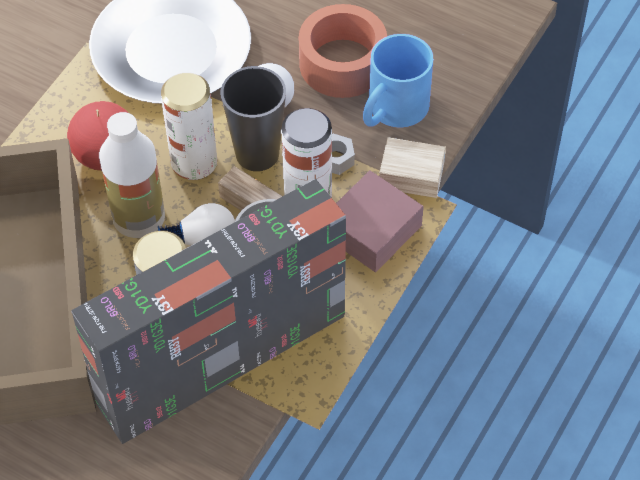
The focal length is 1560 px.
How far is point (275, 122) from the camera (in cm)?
169.8
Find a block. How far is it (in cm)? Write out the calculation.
Location: (413, 166)
Edges: (382, 162), (441, 172)
Apparent size = sqrt((441 - 382)^2 + (172 - 162)^2) = 60 px
Physical size: about 6.7 cm
Distance from the camera = focal length * physical size / apparent size = 1560 * 6.7 / 60 = 174.2 cm
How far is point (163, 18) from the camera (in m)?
1.894
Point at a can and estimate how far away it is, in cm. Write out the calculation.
Location: (307, 149)
Edges: (283, 153), (331, 153)
Apparent size = 331 - 283 = 48 px
Physical size: about 5.1 cm
Distance from the camera = focal length * physical size / apparent size = 1560 * 5.1 / 48 = 165.7 cm
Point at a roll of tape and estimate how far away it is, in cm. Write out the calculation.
Location: (334, 29)
Edges: (299, 37), (370, 59)
Apparent size = sqrt((370 - 299)^2 + (59 - 37)^2) = 74 px
Physical size: about 8.8 cm
Distance from the camera = focal length * physical size / apparent size = 1560 * 8.8 / 74 = 185.5 cm
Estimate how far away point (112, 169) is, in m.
1.624
